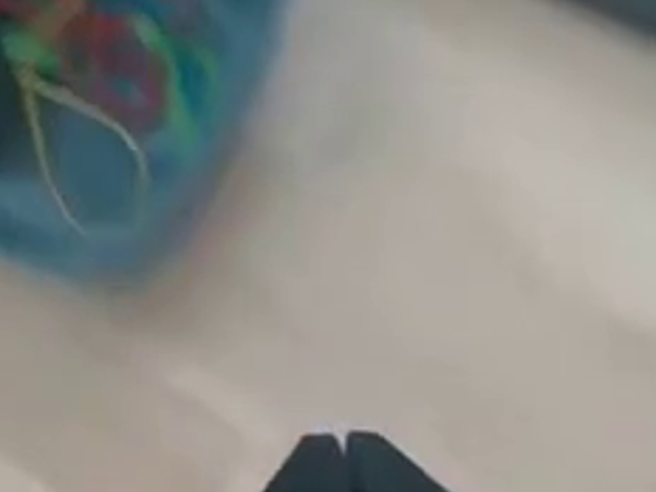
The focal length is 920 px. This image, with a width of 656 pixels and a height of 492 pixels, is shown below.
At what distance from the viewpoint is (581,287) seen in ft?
1.05

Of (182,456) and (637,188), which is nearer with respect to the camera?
(182,456)

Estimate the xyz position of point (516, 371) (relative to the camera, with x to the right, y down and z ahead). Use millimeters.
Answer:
(62, 42, 310)

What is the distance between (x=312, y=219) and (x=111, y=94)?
0.08 meters

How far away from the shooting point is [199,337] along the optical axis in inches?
12.12

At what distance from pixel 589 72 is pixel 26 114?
0.20 meters

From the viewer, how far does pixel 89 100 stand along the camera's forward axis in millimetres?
319

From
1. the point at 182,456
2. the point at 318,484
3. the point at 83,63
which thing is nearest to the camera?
the point at 318,484

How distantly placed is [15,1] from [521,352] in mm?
213

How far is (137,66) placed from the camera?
323mm

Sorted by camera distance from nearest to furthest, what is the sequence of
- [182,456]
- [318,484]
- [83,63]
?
[318,484] < [182,456] < [83,63]

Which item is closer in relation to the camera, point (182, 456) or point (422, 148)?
point (182, 456)

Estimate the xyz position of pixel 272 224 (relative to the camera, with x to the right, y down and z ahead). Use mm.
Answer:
(-20, -7, 321)

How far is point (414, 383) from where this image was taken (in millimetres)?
307

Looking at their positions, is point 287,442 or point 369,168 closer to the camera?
point 287,442

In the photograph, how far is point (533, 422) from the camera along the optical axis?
305 mm

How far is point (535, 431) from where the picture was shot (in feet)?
1.00

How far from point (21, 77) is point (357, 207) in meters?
0.13

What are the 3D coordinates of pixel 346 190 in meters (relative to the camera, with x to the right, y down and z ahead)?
(0.006, -0.019, 0.326)

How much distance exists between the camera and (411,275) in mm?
318

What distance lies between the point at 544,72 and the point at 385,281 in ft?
0.32

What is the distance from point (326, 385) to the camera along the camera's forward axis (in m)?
0.30

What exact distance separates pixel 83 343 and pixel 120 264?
0.098 feet
